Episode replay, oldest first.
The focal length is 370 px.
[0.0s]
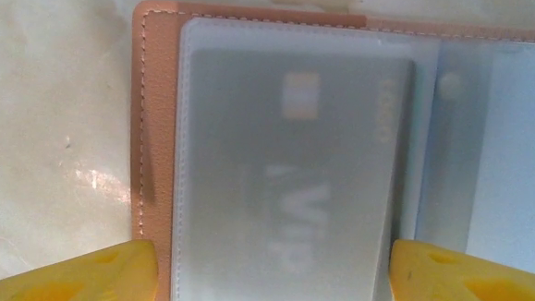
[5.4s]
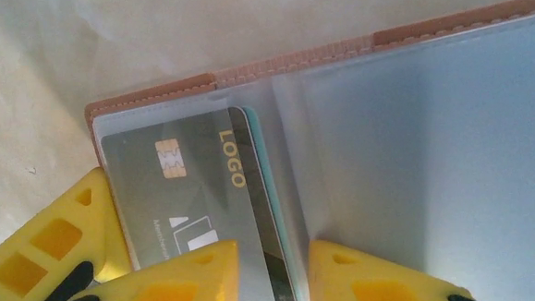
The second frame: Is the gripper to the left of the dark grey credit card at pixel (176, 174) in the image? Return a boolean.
False

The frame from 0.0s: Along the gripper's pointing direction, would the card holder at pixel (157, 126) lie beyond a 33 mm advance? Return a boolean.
False

